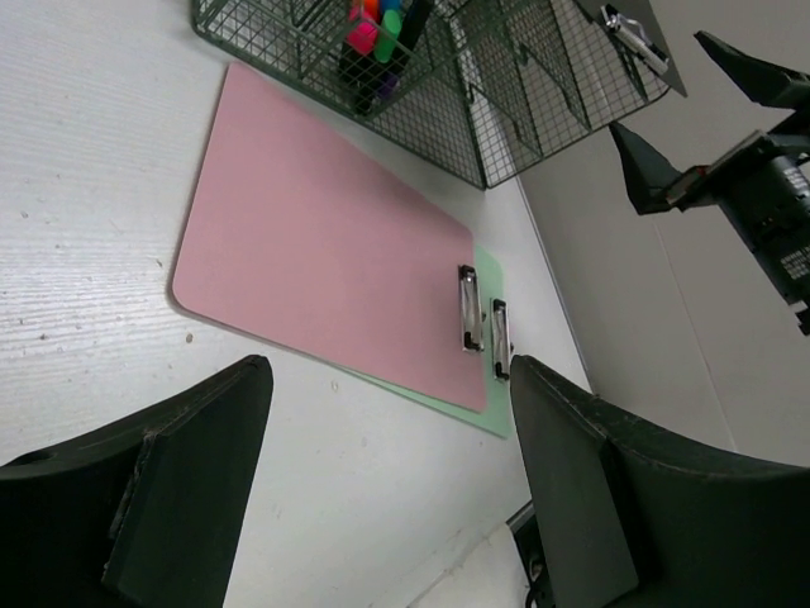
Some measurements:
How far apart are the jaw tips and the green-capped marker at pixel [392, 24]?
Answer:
Approx. 0.344 metres
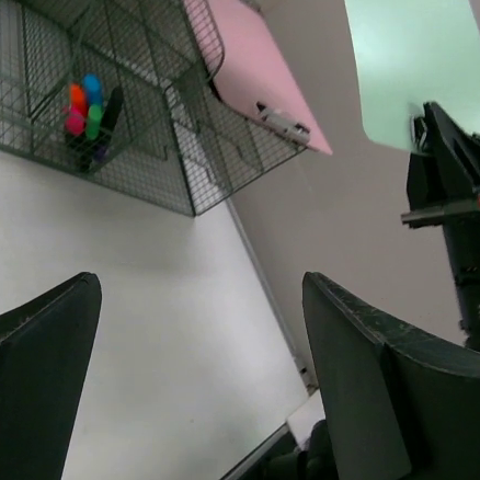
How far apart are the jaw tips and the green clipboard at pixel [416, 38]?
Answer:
Approx. 0.340 metres
